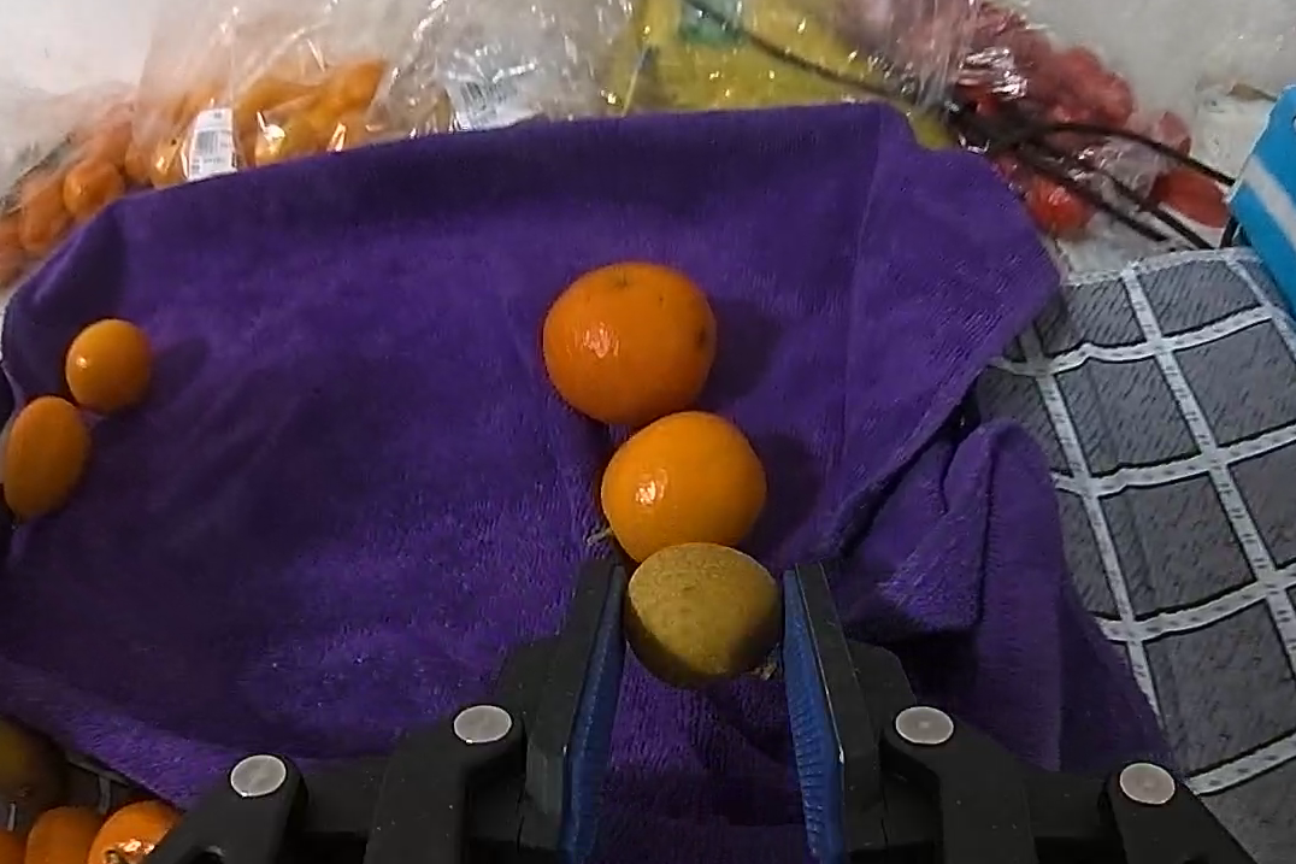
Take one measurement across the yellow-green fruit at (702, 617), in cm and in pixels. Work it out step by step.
True size ≈ 2.3 cm
Edges: (702, 544), (702, 686)
Apparent size = 686 − 544 = 142 px
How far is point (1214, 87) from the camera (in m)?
0.29
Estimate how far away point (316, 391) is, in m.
0.20
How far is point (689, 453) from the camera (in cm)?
14.5
